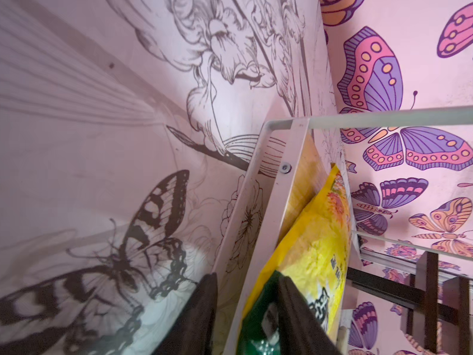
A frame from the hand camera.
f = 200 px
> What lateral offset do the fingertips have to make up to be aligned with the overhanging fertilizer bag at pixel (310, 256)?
right 3.6 cm
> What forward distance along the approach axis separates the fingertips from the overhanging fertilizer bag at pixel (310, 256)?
2.1 cm
